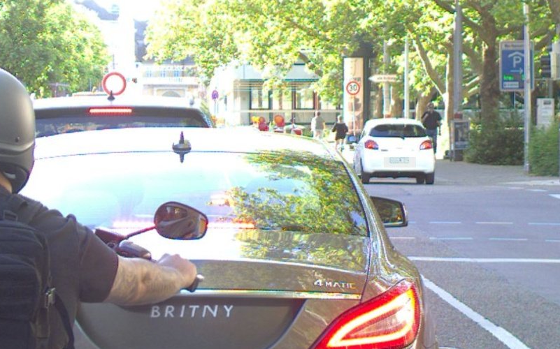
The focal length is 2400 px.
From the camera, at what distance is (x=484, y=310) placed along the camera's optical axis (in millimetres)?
18439

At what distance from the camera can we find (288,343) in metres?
8.00

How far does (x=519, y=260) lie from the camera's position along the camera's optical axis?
2496 cm

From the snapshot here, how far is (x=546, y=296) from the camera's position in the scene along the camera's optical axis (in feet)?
65.9

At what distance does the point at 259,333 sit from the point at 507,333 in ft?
28.4

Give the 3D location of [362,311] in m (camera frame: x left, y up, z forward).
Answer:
(-0.27, -0.46, 8.04)

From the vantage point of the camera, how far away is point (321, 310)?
797 centimetres

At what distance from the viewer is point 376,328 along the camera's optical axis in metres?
8.06

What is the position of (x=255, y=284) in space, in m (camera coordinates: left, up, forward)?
(0.08, -0.36, 7.95)

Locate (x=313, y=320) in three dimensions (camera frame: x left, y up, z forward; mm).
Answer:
(-110, -478, 7918)

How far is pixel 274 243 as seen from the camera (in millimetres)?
8102

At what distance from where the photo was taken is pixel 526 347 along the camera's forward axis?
15.5 m

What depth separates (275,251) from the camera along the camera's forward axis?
812 centimetres
